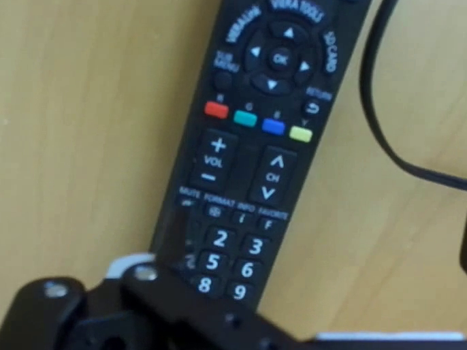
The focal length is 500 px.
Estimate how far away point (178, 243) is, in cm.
13.2
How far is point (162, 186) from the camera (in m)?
0.211
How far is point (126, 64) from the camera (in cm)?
19.3
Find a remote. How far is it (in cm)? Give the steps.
Pixel: (263, 99)
Edge pixels: (200, 76), (326, 123)
Apparent span = √((326 − 200)² + (123 − 76)²) = 134 px
Physical span ≈ 4.8 cm
Depth = focal length × physical span ÷ apparent span = 500 × 4.8 ÷ 134 = 17.9 cm
